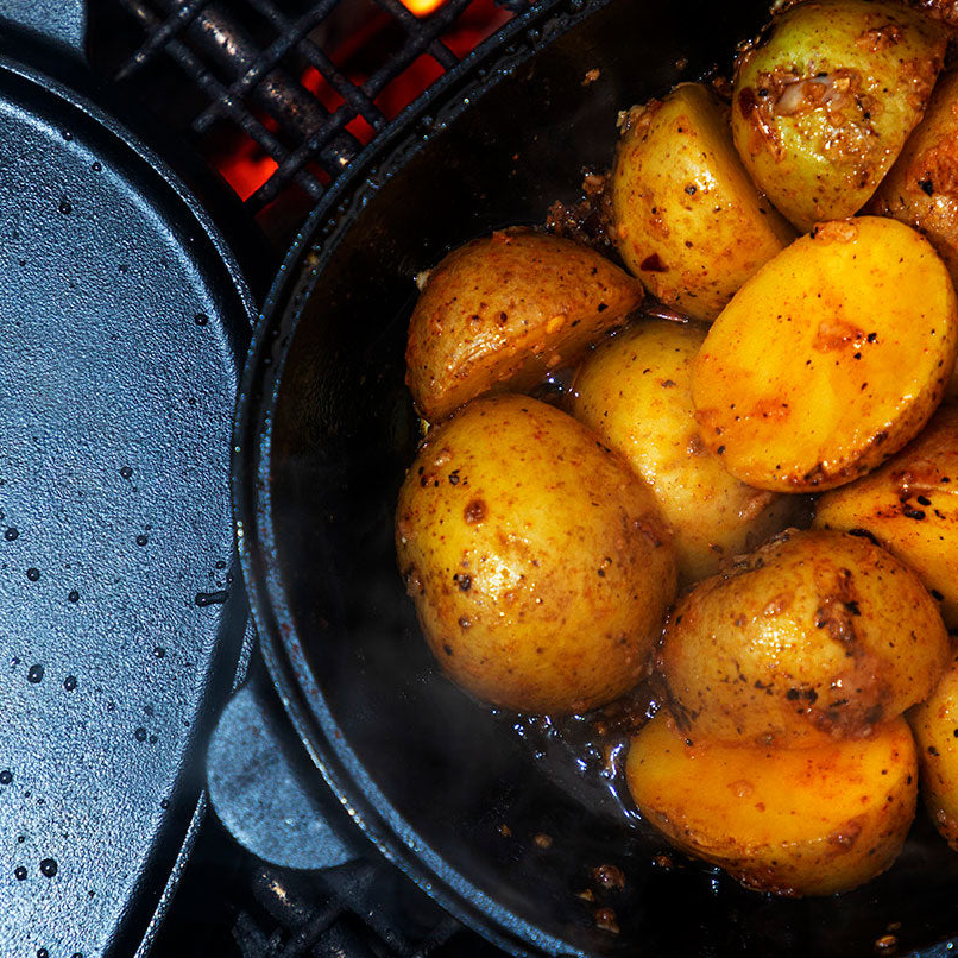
the point at column 857, row 704 camera distance	0.26 m
the roasted potato located at column 533, row 559 distance from viewpoint	0.26 m
the point at column 648, row 572 distance to camera	0.28 m
the point at column 336, row 493 z distance from camera	0.29 m
